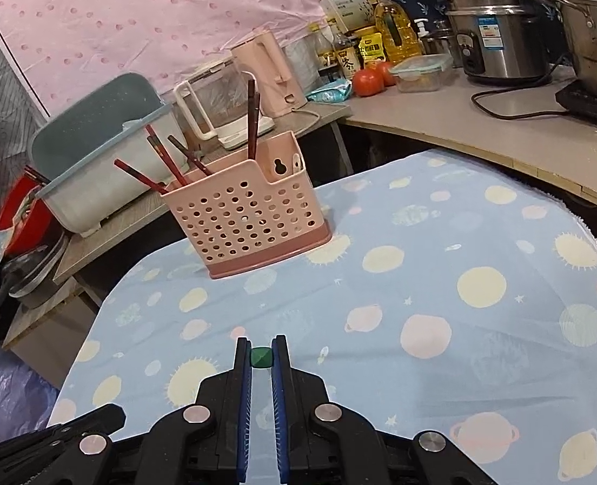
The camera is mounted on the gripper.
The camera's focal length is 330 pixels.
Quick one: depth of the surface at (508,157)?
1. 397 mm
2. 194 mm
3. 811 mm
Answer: 1.
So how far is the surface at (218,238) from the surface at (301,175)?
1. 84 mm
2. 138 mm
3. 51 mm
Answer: 2.
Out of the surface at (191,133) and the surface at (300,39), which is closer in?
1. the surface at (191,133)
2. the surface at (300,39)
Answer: 1.
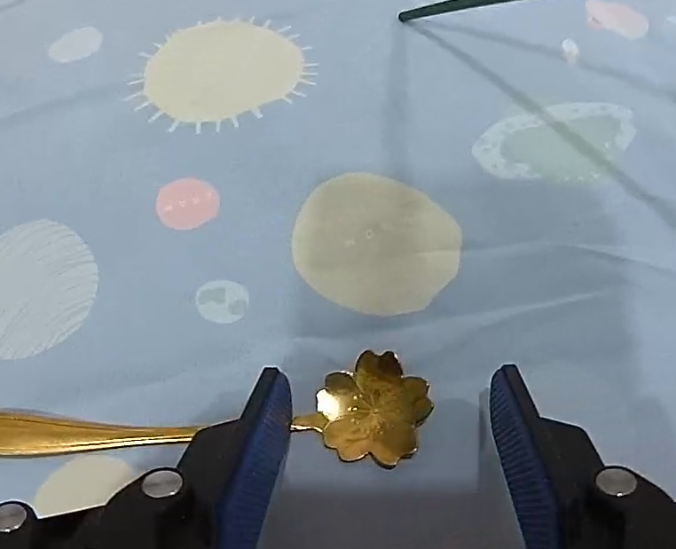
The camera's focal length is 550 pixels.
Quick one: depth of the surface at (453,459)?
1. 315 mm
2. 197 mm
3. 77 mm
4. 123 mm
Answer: 4.
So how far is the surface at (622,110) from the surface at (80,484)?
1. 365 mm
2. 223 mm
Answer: 2.
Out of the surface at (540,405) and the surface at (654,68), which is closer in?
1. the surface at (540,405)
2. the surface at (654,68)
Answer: 1.
